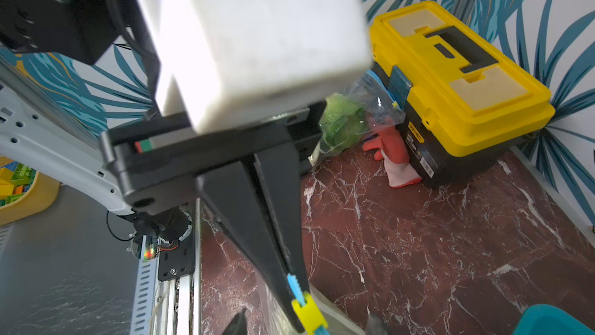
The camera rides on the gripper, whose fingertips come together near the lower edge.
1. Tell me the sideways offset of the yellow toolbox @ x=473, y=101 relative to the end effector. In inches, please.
right 10
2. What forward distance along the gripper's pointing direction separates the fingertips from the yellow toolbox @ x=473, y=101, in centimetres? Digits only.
33
